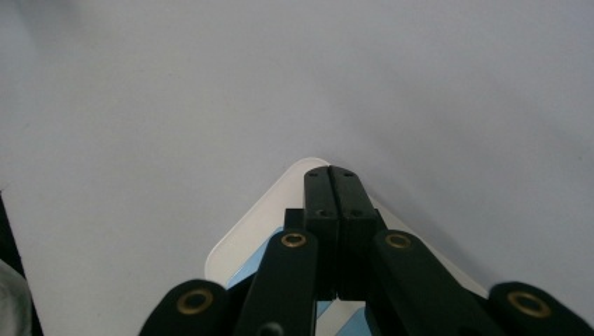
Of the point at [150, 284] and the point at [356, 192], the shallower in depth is the point at [356, 192].
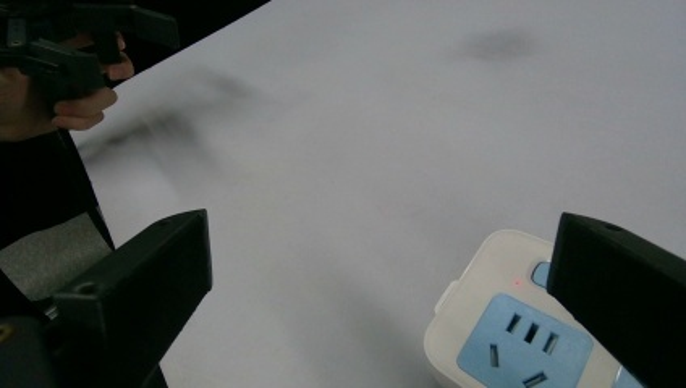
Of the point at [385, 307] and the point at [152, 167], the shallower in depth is the point at [385, 307].
